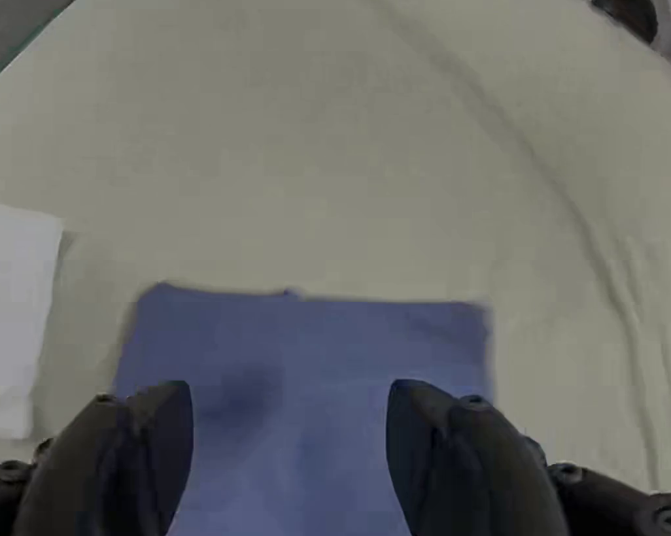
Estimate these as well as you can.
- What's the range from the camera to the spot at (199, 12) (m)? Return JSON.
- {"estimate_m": 0.333}
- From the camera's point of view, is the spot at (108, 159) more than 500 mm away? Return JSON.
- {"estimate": false}
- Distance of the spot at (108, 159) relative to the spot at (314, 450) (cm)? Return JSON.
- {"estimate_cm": 26.9}
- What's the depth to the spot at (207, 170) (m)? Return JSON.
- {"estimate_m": 0.273}
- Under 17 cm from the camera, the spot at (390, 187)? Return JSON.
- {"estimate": false}
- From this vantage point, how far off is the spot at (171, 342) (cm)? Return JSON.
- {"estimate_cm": 22.6}
